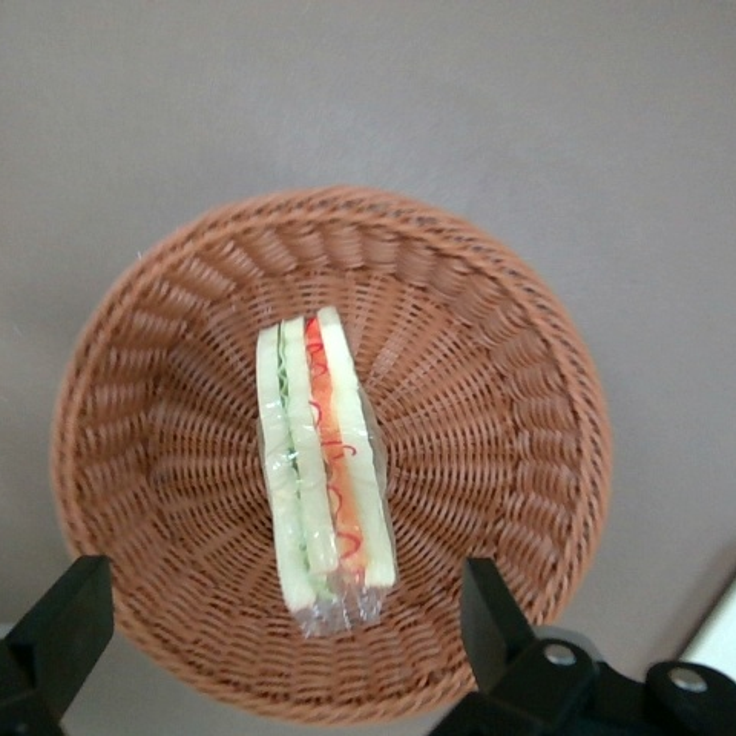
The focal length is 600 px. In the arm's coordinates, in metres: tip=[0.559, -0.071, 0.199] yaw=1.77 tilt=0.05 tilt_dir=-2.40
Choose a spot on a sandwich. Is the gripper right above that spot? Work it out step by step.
Sandwich: at (322, 477)
Where the gripper would land: (311, 472)
Gap right in the image ≈ 0.006 m
Gap up in the image ≈ -0.002 m
Image right, in the arm's axes = (cos(yaw), sin(yaw)) = (cos(1.77), sin(1.77)) = (-0.198, 0.980)
Image up, in the arm's axes = (-sin(yaw), cos(yaw)) = (-0.980, -0.198)
Move = gap right × image right + gap up × image up = 0.006 × (-0.198, 0.980) + (-0.002) × (-0.980, -0.198) = (0.001, 0.006) m
New position = tip + move = (0.559, -0.071) + (0.001, 0.006) = (0.560, -0.065) m
Length of the move = √(0.001² + 0.006²) = 0.006 m
Lined up (within 0.02 m)? 0.006 < 0.02, so yes
